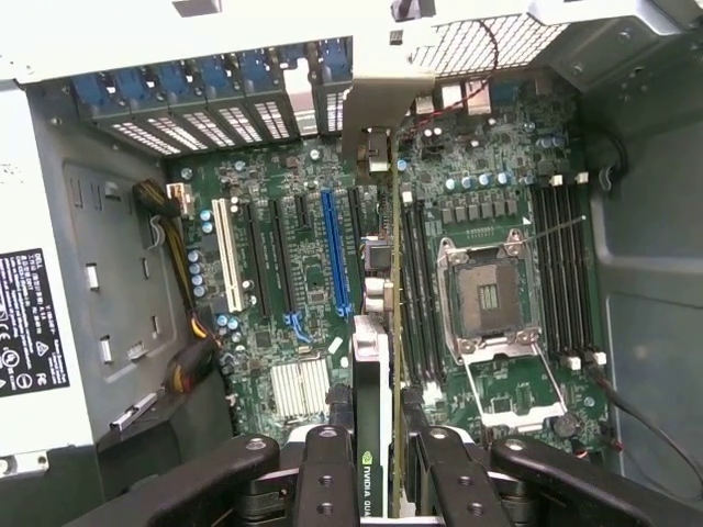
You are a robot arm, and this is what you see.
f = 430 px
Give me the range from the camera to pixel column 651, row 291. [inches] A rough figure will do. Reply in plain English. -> Somewhere near 12 inches.
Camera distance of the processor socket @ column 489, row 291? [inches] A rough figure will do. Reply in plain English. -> The processor socket @ column 489, row 291 sits about 14 inches away.
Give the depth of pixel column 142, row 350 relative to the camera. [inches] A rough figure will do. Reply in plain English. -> Its depth is about 10 inches.
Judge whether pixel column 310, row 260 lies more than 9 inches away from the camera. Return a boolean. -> True
